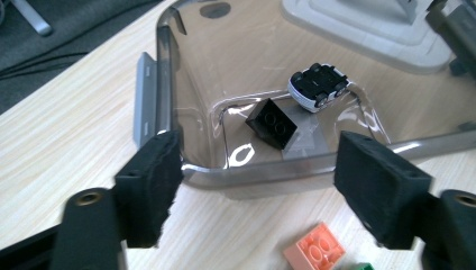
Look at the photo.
**Question:** If you cropped rows off the bottom of the photo one at a time, which of the orange brick located at (312, 251) or the black brick located at (272, 122) would disappear first?
[A] the orange brick
[B] the black brick
**Answer:** [A]

**Question:** If the image were displayed upside down on a monitor, which of the black brick located at (272, 122) or the orange brick located at (312, 251) would a viewer see further up the screen?
[A] the black brick
[B] the orange brick
**Answer:** [B]

**Question:** If the orange brick located at (312, 251) were dragged vertically to the bottom of the photo, would the bottom-right quarter contain it?
[A] yes
[B] no
**Answer:** [A]

